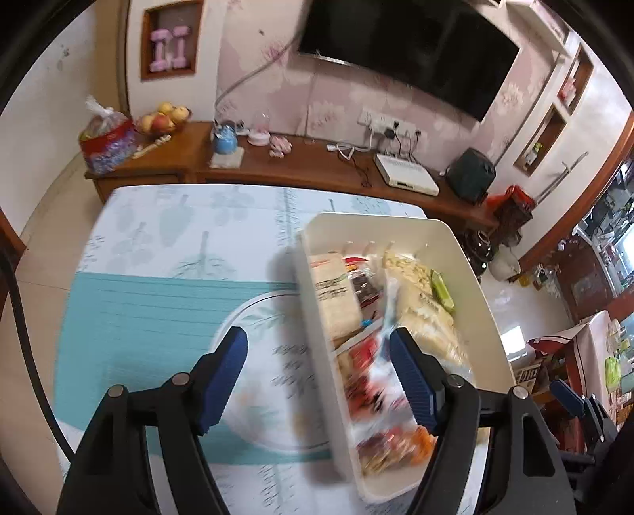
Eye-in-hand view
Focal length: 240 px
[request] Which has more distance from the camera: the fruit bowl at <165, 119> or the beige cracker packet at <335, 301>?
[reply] the fruit bowl
